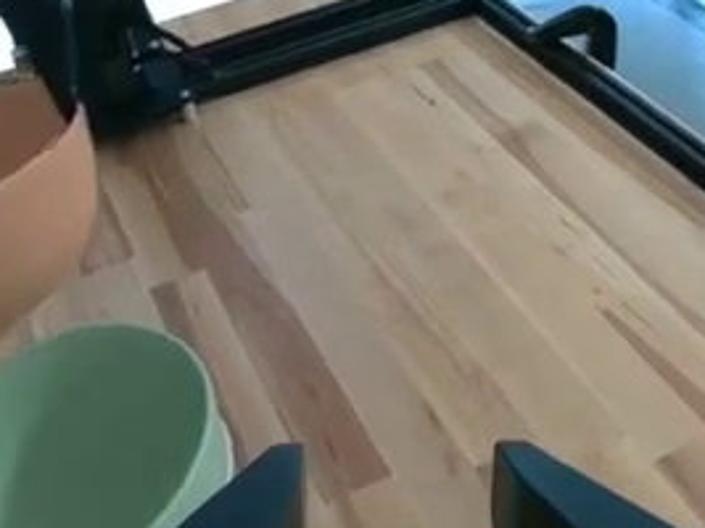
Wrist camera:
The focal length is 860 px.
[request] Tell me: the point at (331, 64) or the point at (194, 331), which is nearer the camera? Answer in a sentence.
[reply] Comparing the point at (331, 64) with the point at (194, 331), the nearer to the camera is the point at (194, 331).
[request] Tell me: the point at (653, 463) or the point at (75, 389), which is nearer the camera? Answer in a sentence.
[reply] Comparing the point at (653, 463) with the point at (75, 389), the nearer to the camera is the point at (75, 389).
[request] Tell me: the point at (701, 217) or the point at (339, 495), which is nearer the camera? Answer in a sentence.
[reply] Comparing the point at (701, 217) with the point at (339, 495), the nearer to the camera is the point at (339, 495).
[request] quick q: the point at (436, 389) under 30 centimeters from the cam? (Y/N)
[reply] N
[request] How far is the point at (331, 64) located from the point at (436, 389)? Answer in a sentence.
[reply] The point at (331, 64) and the point at (436, 389) sit about 42.1 centimeters from each other.
